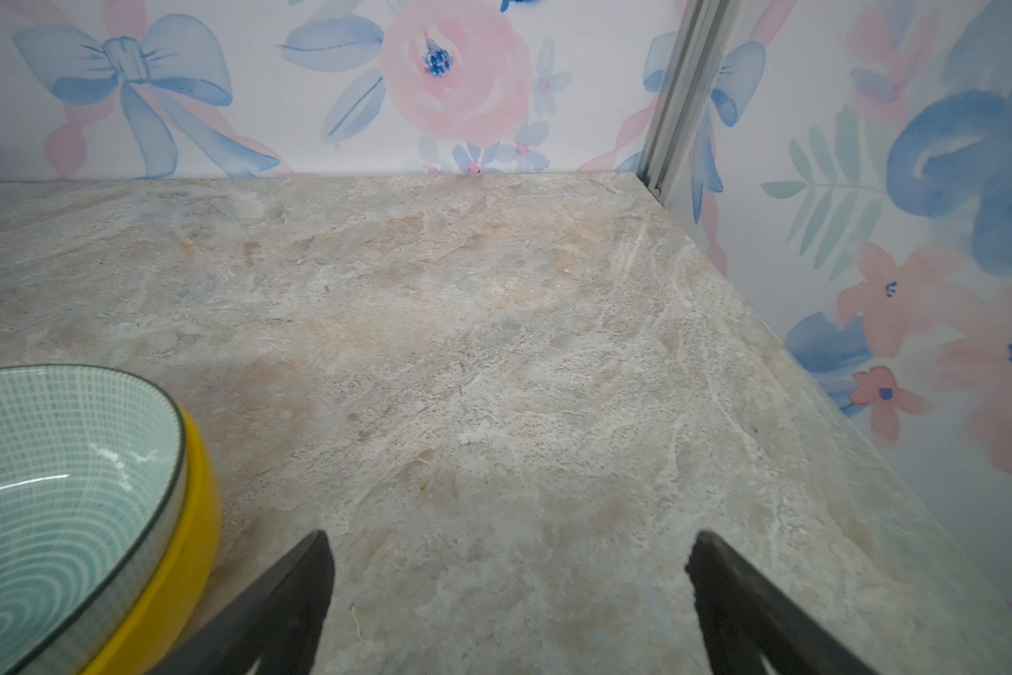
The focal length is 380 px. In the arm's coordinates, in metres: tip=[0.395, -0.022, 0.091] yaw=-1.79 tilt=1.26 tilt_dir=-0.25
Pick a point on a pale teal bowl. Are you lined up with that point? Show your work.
Pale teal bowl: at (76, 467)
Where the gripper would land if lowered straight down: (501, 627)
Offset right in the image: about -0.164 m
Offset up in the image: about 0.036 m
Image right, in the arm's axes = (cos(yaw), sin(yaw)) = (cos(-1.79), sin(-1.79)) = (-0.217, -0.976)
Image up, in the arm's axes = (-sin(yaw), cos(yaw)) = (0.976, -0.217)
Move = offset right * image right + offset up * image up = -0.164 * (-0.217, -0.976) + 0.036 * (0.976, -0.217) = (0.071, 0.152) m
Goal = tip + move = (0.395, -0.022) + (0.071, 0.152) = (0.466, 0.130) m
Distance to move = sqrt(0.071^2 + 0.152^2) = 0.168 m
Lined up (within 0.02 m)? 0.168 >= 0.02, so no
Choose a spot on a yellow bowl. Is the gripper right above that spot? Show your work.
Yellow bowl: at (187, 526)
Where the gripper would land if lowered straight down: (501, 627)
Offset right in the image: about -0.098 m
Offset up in the image: about 0.010 m
Image right, in the arm's axes = (cos(yaw), sin(yaw)) = (cos(-1.79), sin(-1.79)) = (-0.217, -0.976)
Image up, in the arm's axes = (-sin(yaw), cos(yaw)) = (0.976, -0.217)
Move = offset right * image right + offset up * image up = -0.098 * (-0.217, -0.976) + 0.010 * (0.976, -0.217) = (0.031, 0.093) m
Goal = tip + move = (0.395, -0.022) + (0.031, 0.093) = (0.426, 0.071) m
Distance to move = sqrt(0.031^2 + 0.093^2) = 0.098 m
Lined up (within 0.02 m)? 0.098 >= 0.02, so no
